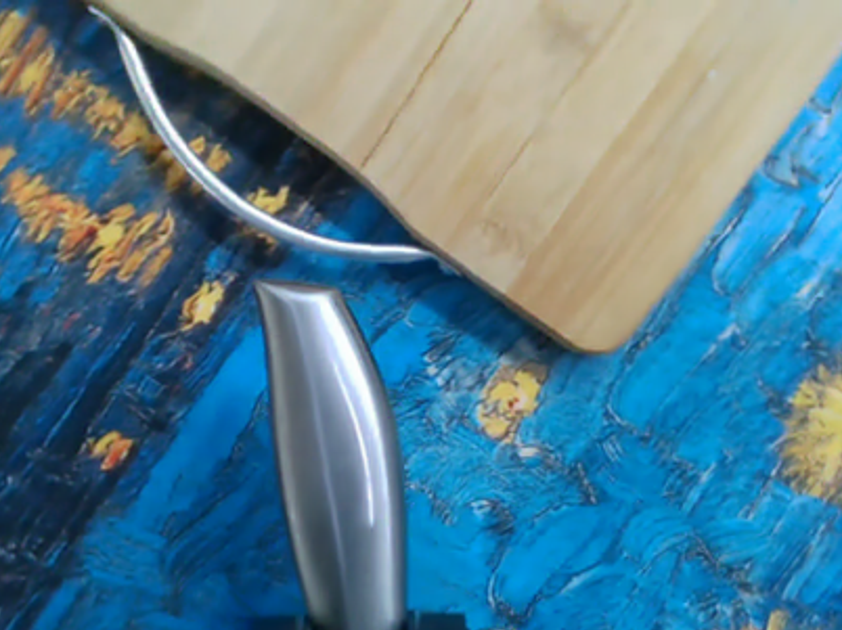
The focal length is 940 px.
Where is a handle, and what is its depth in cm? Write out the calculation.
Location: (336, 436)
Opposite edges: (281, 477), (400, 460)
Size in pixels = sqrt((400 - 281)^2 + (477 - 460)^2) = 120 px
Real size: about 2.1 cm
Depth = focal length * real size / size in pixels = 940 * 2.1 / 120 = 16.4 cm
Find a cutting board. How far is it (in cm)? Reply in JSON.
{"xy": [560, 126], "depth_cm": 27.0}
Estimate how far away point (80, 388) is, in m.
0.29
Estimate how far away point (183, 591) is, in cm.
29.5
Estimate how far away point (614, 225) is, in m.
0.27
